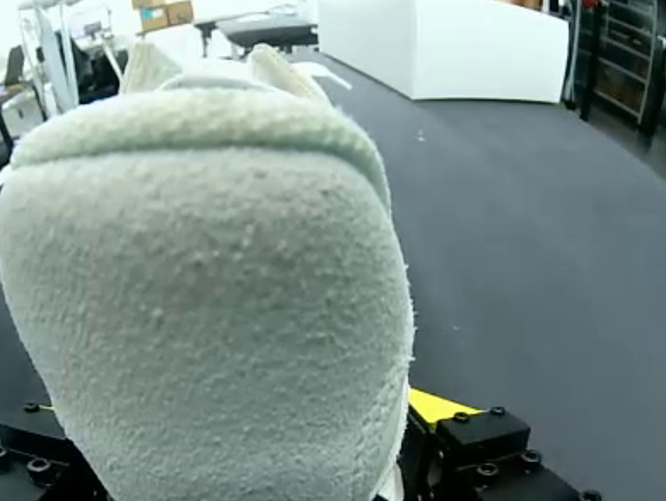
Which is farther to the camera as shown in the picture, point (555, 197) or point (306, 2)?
point (306, 2)

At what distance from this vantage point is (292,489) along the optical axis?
0.052 meters

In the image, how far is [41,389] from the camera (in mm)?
116

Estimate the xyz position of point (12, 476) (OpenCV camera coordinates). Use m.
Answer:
(-0.064, 0.048, 0.041)

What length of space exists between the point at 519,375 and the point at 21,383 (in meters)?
0.229

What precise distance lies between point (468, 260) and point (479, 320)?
4.1 cm

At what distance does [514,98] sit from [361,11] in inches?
10.02

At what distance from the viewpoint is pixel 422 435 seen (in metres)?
0.081

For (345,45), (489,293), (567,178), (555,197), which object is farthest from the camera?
(345,45)

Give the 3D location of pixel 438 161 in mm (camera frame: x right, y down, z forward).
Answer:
(87, -72, 281)

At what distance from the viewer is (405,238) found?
203mm

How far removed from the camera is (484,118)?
0.379 meters

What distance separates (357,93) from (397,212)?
270 mm

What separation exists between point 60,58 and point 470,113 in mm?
2154

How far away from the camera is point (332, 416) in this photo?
5.3 cm

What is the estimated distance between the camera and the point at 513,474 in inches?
2.43

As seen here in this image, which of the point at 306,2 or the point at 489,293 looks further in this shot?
the point at 306,2

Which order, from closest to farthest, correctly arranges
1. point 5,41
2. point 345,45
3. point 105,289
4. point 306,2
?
point 105,289 < point 345,45 < point 5,41 < point 306,2

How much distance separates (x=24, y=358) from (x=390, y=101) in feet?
1.390

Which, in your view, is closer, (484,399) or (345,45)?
(484,399)

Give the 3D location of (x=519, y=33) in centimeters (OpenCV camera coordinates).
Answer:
(27.3, -29.4, 38.5)

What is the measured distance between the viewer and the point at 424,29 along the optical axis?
0.354m

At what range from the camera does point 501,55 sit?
402mm
